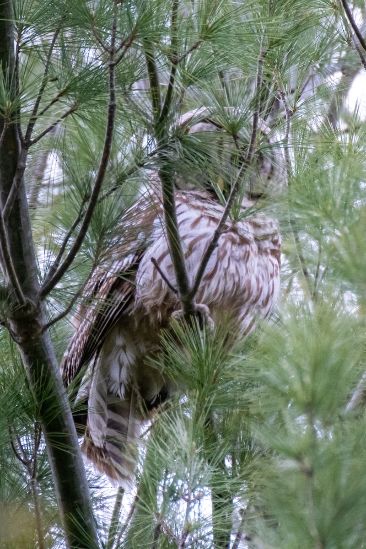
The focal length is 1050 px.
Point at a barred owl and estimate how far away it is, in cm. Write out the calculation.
Location: (152, 304)
Edges: (83, 452), (275, 153)
Apparent size = sqrt((275 - 83)**2 + (452 - 153)**2) = 355 px
Real size ~ 44.0 cm
Distance from the camera = focal length * real size / apparent size = 1050 * 44.0 / 355 = 130.1 cm
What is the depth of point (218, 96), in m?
0.990
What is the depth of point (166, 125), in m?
0.980
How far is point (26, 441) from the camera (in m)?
1.068
